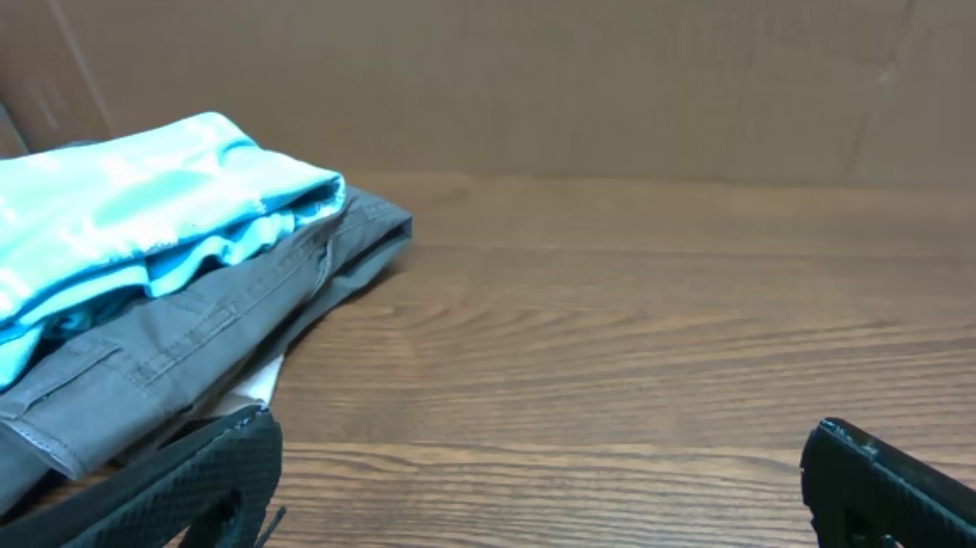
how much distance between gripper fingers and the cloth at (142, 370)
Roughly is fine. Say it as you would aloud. Twenty-four centimetres.
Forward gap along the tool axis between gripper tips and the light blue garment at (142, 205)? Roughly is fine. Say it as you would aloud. Twenty-two centimetres.
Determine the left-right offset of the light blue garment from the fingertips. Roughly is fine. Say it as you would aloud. Left by twenty-three centimetres.
